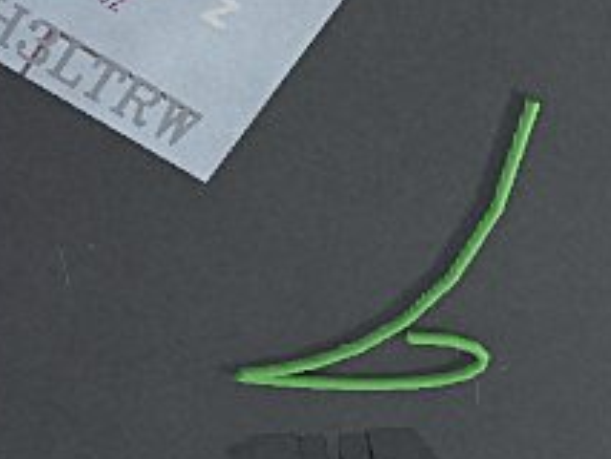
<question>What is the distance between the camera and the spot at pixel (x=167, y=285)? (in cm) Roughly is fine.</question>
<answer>46</answer>
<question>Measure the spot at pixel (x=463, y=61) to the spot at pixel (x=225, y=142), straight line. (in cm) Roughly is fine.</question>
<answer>8</answer>
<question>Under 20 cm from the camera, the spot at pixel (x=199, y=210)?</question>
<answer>No.</answer>
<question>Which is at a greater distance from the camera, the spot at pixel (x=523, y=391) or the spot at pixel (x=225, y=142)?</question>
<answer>spot at pixel (x=523, y=391)</answer>
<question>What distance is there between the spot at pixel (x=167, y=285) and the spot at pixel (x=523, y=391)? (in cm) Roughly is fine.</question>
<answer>14</answer>
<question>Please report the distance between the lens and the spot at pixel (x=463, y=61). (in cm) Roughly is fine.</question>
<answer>44</answer>
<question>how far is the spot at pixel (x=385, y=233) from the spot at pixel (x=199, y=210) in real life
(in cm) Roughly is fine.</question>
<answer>7</answer>
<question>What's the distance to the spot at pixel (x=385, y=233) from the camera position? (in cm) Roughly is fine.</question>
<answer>46</answer>
